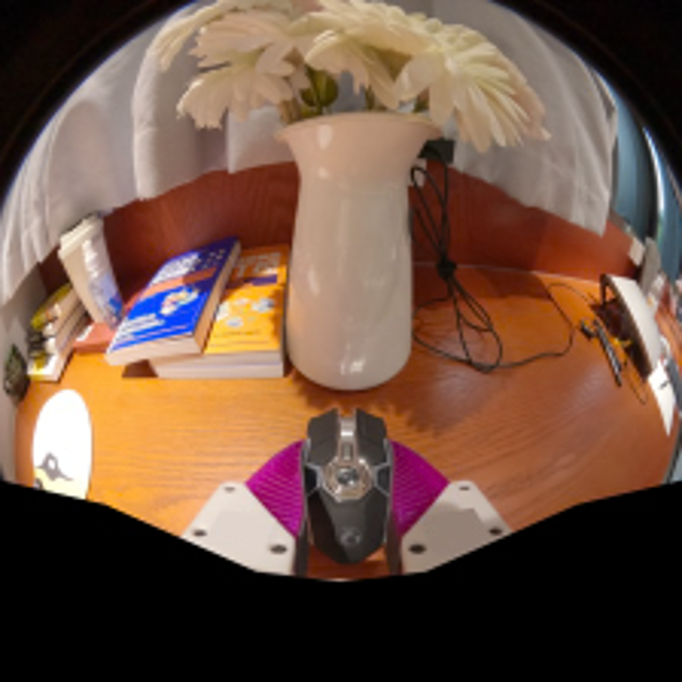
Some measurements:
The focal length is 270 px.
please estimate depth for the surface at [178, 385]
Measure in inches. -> The camera is 9.7 inches from the surface at [178, 385].
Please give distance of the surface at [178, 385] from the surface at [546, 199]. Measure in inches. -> The distance is about 18.1 inches.
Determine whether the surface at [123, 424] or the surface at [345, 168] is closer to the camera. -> The closer one is the surface at [345, 168].
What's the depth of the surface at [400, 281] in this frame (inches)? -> 7.9 inches, roughly.
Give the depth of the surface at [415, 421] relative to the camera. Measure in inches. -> Approximately 8.8 inches.
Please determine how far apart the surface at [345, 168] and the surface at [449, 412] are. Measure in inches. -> Somewhere around 8.6 inches.
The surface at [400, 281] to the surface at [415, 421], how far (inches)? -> That's roughly 4.8 inches.
